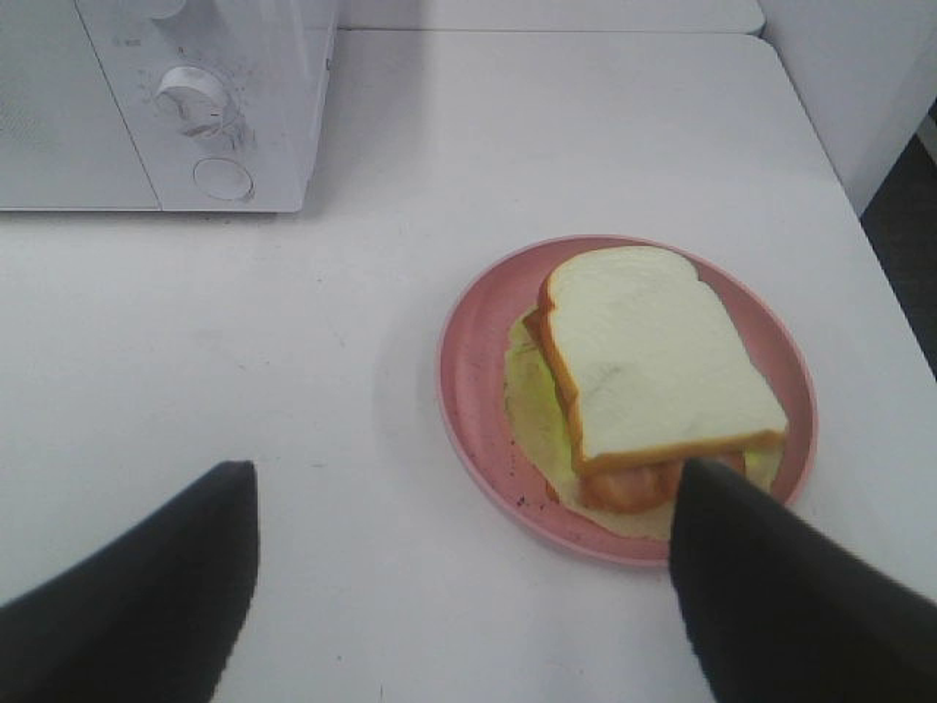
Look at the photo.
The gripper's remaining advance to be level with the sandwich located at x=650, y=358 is 25.0 cm.
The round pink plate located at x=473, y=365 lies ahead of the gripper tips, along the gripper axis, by 29.3 cm.
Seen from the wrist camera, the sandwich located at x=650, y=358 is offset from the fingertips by 10.1 cm right.
